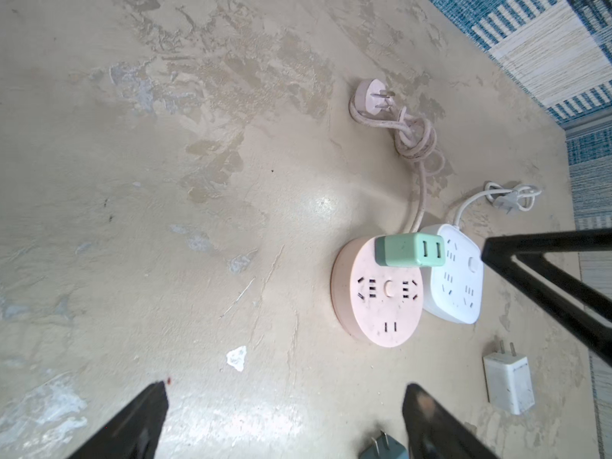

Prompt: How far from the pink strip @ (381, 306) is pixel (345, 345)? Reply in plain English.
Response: Straight line: 5 cm.

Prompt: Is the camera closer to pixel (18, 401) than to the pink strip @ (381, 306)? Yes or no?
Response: yes

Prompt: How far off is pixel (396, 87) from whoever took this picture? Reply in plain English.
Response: Around 36 cm.

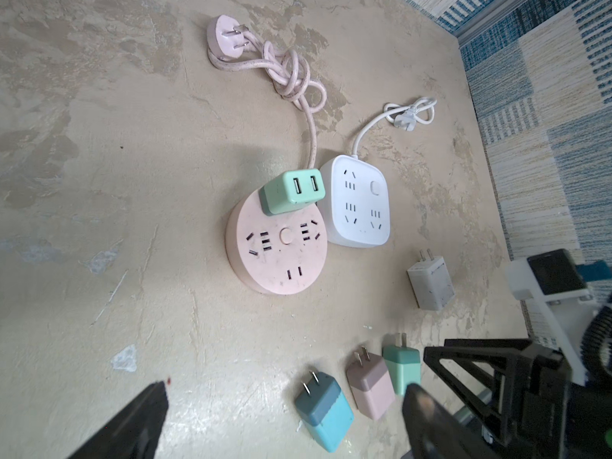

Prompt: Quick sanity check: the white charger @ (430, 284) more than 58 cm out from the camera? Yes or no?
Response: no

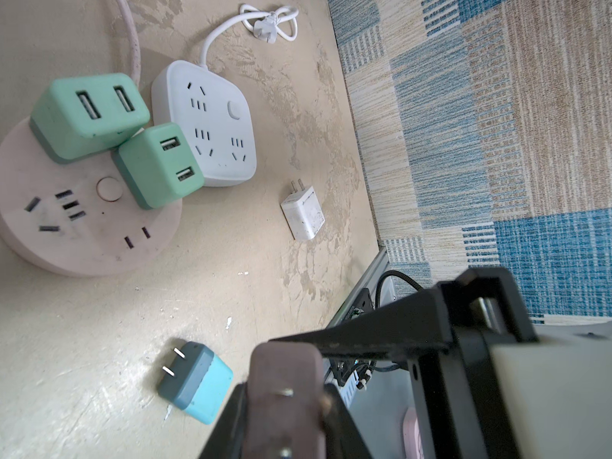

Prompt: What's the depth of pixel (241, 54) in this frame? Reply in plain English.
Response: Approximately 32 cm.

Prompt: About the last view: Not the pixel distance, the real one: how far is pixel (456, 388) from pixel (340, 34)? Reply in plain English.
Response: Around 76 cm.

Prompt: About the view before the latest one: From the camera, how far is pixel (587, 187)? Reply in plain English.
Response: It's 56 cm away.

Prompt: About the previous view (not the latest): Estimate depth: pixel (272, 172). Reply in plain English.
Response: It's 28 cm away.

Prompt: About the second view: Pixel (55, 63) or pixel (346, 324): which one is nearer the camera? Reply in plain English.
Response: Pixel (55, 63) is nearer the lens.

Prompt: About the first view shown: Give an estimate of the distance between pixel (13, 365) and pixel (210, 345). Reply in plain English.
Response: About 11 cm apart.

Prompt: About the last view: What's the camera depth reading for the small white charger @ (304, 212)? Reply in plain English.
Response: About 34 cm from the camera.

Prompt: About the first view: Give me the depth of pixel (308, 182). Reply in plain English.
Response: Close to 26 cm.

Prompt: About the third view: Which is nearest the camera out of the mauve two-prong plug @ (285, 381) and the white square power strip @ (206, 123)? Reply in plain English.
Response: Going with the mauve two-prong plug.

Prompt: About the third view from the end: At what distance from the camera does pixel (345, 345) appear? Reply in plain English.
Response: It's 26 cm away.

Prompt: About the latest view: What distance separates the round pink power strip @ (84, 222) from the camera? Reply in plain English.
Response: Roughly 14 cm.

